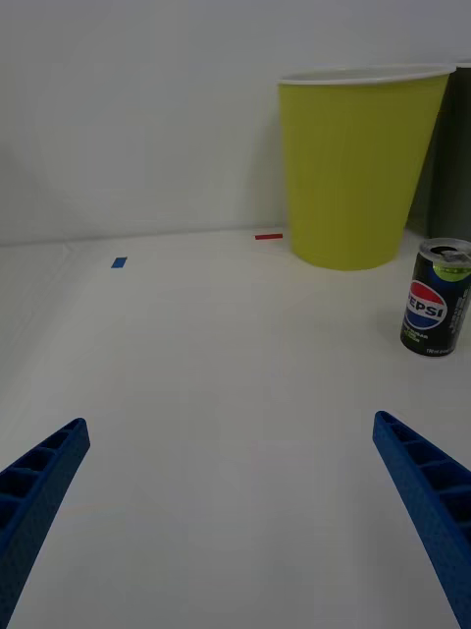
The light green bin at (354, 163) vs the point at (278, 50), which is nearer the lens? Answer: The light green bin at (354, 163)
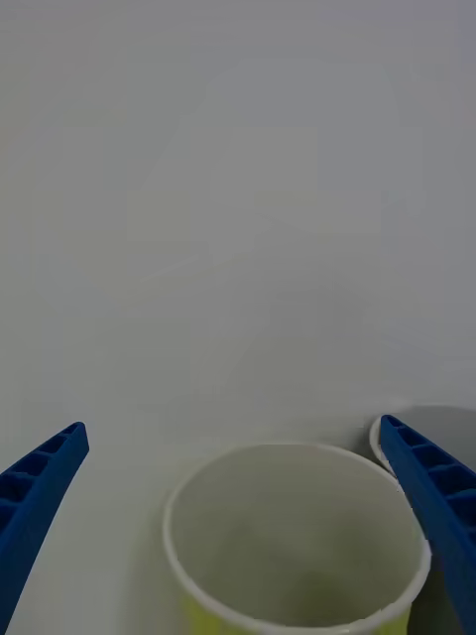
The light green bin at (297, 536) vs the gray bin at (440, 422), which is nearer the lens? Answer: The light green bin
